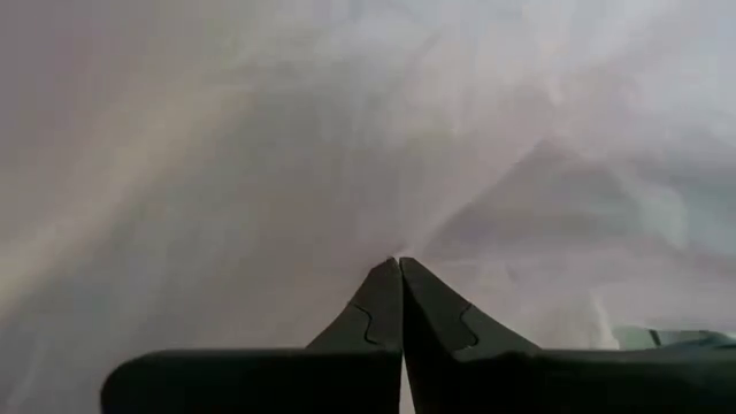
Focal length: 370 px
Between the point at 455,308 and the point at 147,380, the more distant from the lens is the point at 455,308.
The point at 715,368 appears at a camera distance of 0.036 m.
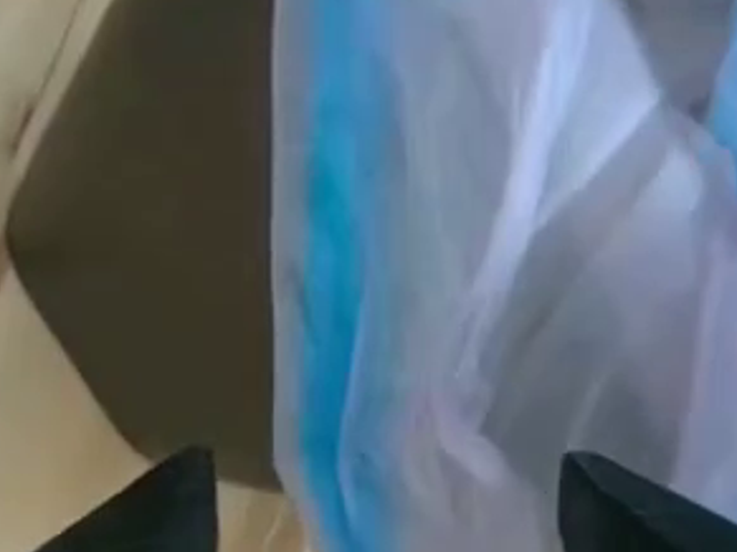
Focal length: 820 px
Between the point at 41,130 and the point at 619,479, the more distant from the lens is the point at 41,130.
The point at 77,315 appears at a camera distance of 0.302 m.
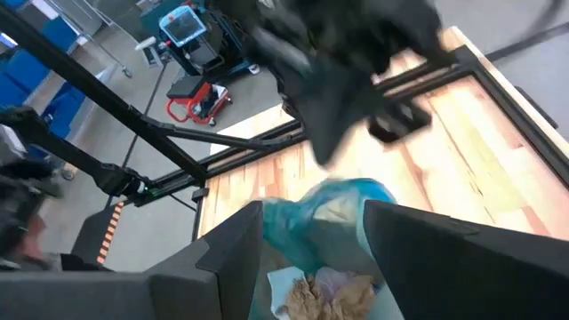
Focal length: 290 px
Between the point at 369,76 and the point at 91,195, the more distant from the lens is the point at 91,195.
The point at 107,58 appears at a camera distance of 4.445 m.
